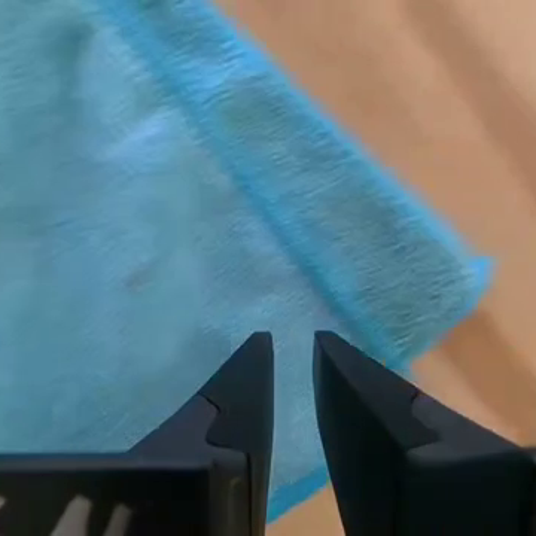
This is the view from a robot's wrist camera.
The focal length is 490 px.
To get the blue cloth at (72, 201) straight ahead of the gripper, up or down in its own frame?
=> Up.
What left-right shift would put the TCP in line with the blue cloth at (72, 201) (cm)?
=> Left by 5.4 centimeters.
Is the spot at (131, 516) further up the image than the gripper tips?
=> No.
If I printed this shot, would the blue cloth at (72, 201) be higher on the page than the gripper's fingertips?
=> Yes.
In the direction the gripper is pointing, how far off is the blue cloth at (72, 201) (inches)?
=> About 0.9 inches.
